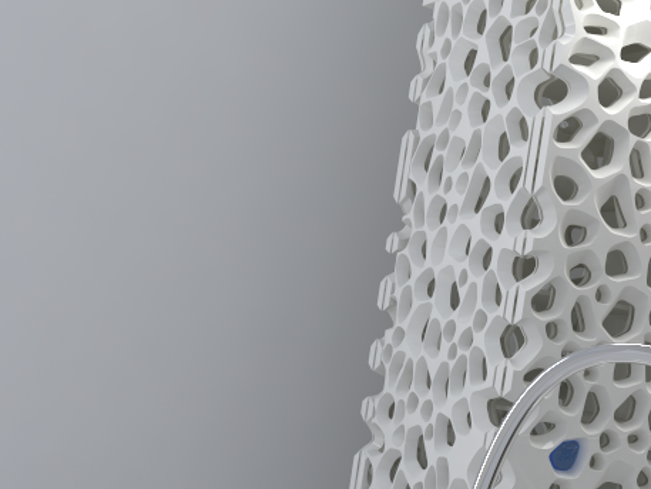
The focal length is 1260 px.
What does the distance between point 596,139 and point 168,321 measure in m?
2.35

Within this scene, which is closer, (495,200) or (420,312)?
(495,200)

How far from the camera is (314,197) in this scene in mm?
6858

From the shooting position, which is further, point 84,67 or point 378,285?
point 378,285

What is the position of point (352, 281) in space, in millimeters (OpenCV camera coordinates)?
(150, 204, 6948)

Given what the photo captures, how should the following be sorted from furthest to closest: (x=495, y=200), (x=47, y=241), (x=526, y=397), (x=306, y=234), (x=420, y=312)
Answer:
(x=306, y=234) → (x=47, y=241) → (x=420, y=312) → (x=495, y=200) → (x=526, y=397)

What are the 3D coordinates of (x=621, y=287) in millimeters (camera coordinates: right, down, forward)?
(1168, 165, 4915)

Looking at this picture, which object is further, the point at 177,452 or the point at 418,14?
the point at 418,14

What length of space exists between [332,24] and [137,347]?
2.00 m

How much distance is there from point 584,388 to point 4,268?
2.92m

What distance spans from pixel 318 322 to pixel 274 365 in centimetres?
34

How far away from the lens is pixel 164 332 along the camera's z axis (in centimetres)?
653

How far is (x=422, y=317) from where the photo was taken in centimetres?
552

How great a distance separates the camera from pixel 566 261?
190 inches

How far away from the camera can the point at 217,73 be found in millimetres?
6652

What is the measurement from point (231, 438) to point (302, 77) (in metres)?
1.94

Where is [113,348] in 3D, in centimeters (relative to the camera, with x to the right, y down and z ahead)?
(-106, 53, 643)

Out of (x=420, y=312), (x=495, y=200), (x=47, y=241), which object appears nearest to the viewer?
(x=495, y=200)

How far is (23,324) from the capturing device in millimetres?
6255

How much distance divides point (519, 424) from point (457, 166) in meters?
1.94

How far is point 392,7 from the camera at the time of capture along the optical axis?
23.1 ft

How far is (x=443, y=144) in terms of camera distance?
5619 millimetres

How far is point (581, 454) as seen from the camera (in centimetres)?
487
